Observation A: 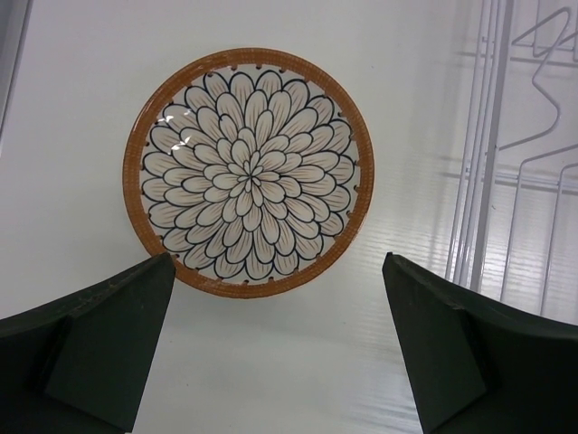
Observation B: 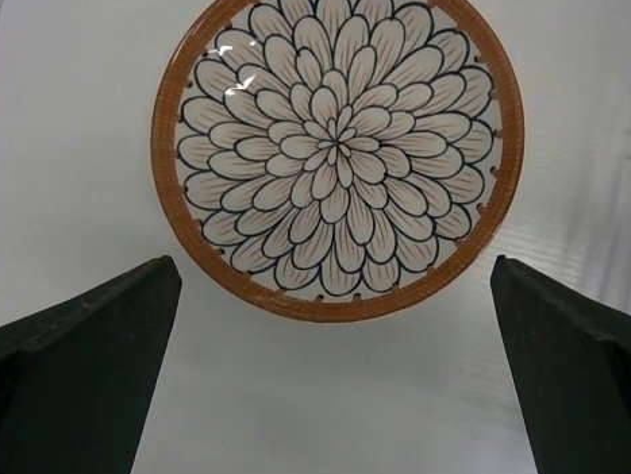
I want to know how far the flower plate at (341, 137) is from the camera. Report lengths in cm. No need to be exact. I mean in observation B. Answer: 31 cm
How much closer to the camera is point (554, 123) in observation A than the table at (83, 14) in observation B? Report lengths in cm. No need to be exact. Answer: 6 cm
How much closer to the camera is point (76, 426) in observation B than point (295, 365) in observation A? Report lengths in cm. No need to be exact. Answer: 20 cm
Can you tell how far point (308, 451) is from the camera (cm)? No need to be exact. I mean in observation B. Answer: 31 cm
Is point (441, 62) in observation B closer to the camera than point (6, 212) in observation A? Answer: yes
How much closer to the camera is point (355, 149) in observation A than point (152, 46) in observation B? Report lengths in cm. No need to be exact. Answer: 6 cm
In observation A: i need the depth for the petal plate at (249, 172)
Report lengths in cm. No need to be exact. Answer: 31 cm
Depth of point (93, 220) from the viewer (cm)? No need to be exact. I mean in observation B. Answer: 35 cm
